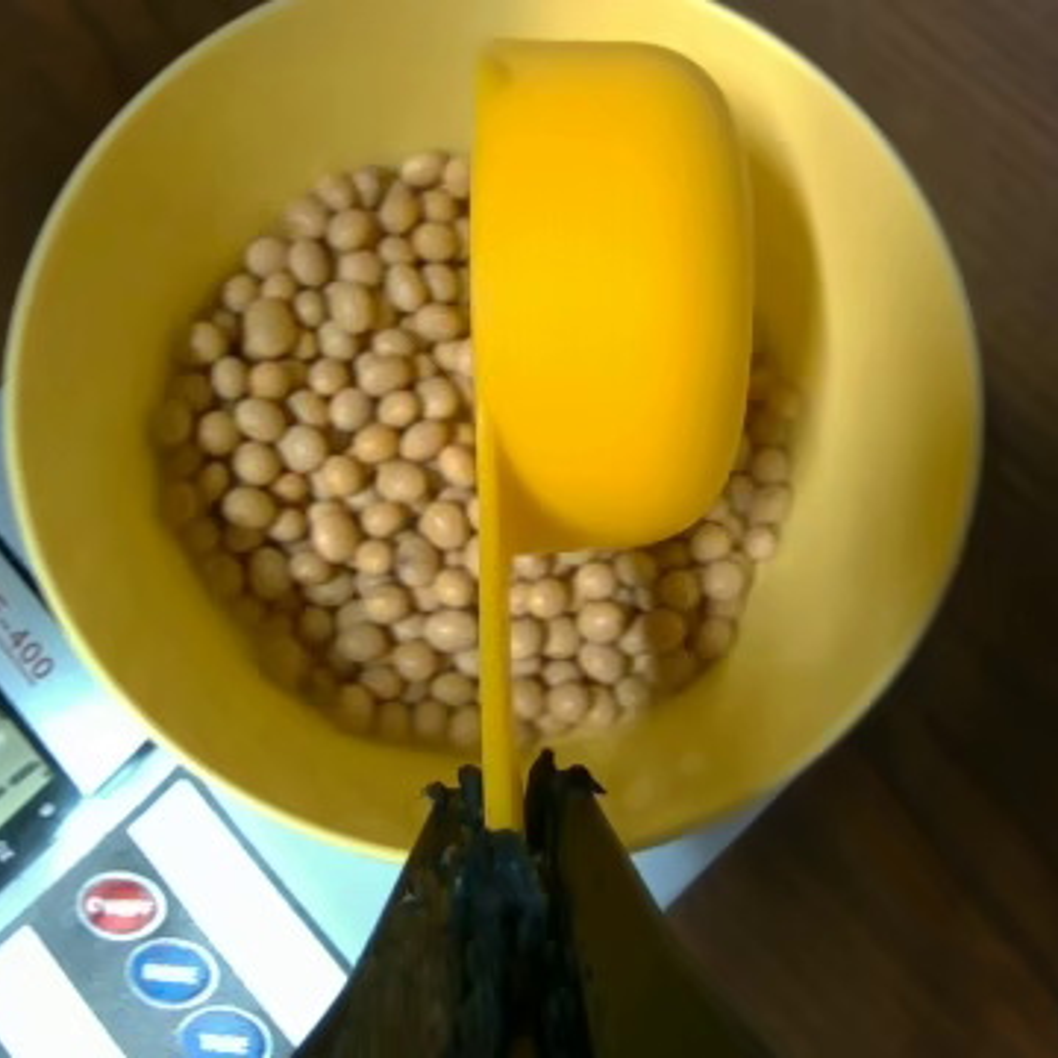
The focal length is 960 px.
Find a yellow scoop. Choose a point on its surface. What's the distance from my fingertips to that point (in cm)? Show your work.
Where the fingertips would meet: pixel (482, 874), depth ~ 9.5 cm
Yellow scoop: pixel (615, 245), depth ~ 10.2 cm
Forward = object depth - fingertip depth = 10.2 - 9.5 = 0.7 cm
Right of the fingertips ~ 1.4 cm
Down from the fingertips ~ -6.5 cm
Distance = sqrt(forward**2 + right**2 + down**2) = sqrt(0.7**2 + 1.4**2 + (-6.5)**2) = 6.7 cm
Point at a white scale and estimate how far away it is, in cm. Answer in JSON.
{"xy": [113, 921], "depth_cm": 16.1}
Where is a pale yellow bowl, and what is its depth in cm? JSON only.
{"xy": [327, 86], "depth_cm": 13.9}
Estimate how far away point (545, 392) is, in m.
0.105
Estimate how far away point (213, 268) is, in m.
0.148
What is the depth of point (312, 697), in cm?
14.2
